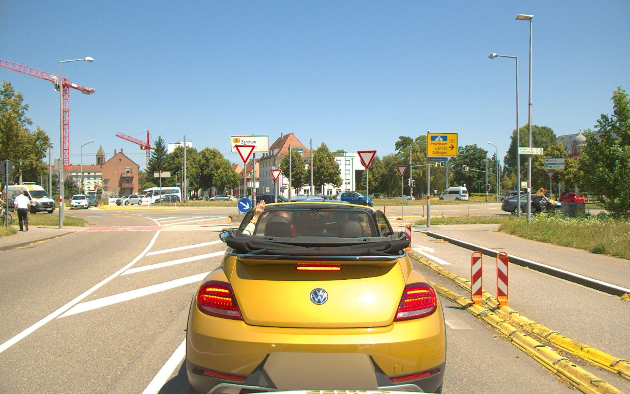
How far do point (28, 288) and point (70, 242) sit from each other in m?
11.0

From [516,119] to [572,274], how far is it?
24.7 metres

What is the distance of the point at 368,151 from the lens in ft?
70.7

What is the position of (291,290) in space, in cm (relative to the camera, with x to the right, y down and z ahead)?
(-18, 58, 332)

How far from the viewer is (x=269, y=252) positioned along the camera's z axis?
3.62m

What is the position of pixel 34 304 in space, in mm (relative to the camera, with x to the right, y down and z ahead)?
(-4219, 1557, 7835)

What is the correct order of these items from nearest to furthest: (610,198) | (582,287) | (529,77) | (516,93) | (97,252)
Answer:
(582,287) → (97,252) → (529,77) → (610,198) → (516,93)

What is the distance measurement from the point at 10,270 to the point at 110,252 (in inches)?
132

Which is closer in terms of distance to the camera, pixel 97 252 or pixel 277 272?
pixel 277 272

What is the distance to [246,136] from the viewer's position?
2538cm

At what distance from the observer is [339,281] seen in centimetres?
339

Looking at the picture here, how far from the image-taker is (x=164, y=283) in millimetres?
9404

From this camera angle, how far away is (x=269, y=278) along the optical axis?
3.37 metres

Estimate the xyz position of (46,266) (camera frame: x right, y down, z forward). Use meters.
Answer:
(-6.39, 1.62, 12.38)

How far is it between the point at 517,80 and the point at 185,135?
47829 millimetres

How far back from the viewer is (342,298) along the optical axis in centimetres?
325

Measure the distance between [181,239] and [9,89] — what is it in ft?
81.2

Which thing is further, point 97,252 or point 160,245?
point 160,245

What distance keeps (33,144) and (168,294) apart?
105 ft

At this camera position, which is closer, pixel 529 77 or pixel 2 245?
pixel 2 245

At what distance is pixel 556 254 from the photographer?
13.0 meters

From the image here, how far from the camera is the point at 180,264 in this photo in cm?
1184

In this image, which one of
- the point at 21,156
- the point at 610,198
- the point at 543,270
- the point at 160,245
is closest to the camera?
the point at 543,270
